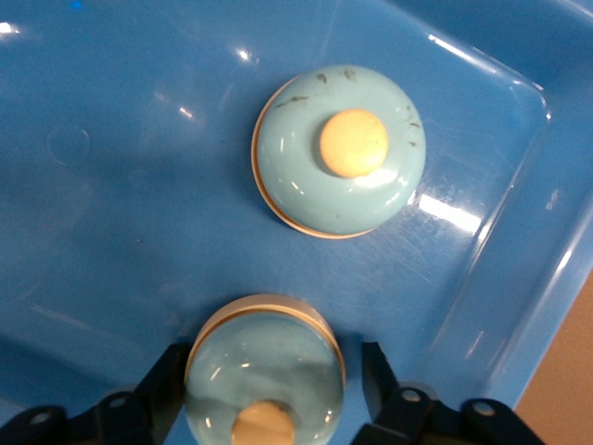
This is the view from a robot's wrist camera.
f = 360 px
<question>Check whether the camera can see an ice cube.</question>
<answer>no</answer>
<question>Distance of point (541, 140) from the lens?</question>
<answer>15.0 cm</answer>
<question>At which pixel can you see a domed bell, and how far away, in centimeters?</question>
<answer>(263, 358), 11.8 cm</answer>
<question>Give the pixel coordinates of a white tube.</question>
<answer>not in view</answer>
